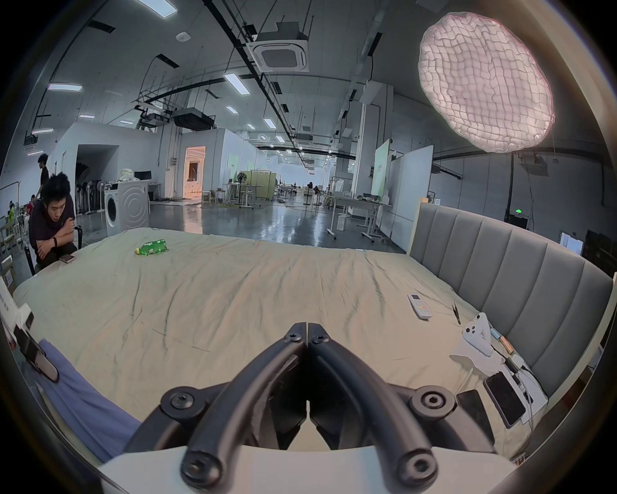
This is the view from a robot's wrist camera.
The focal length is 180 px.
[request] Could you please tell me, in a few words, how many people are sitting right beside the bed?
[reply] Just one person.
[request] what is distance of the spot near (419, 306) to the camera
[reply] around 51.7 cm
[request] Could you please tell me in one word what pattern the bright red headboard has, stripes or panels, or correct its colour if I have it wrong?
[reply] Grey.
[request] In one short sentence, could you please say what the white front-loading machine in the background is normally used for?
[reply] It is normally used for washing clothes.
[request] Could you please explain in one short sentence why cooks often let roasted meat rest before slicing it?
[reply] Resting helps the meat keep its juices when it is sliced.
